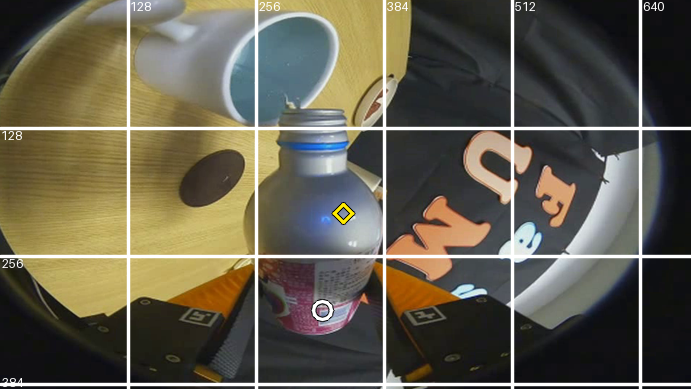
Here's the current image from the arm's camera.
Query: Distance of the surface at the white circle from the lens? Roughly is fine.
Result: That's 114 millimeters.
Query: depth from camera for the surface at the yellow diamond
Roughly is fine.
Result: The surface at the yellow diamond sits about 95 millimeters away.
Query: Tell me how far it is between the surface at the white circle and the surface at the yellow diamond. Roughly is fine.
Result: About 68 millimeters apart.
